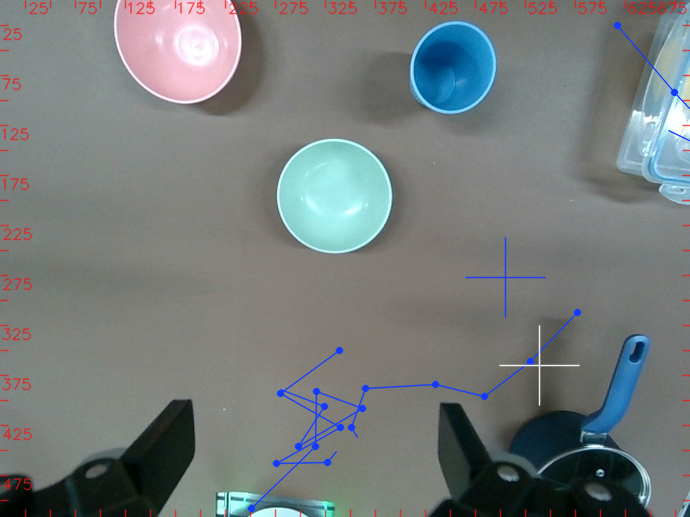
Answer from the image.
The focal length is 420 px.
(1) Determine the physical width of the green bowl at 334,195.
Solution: 13.9 cm.
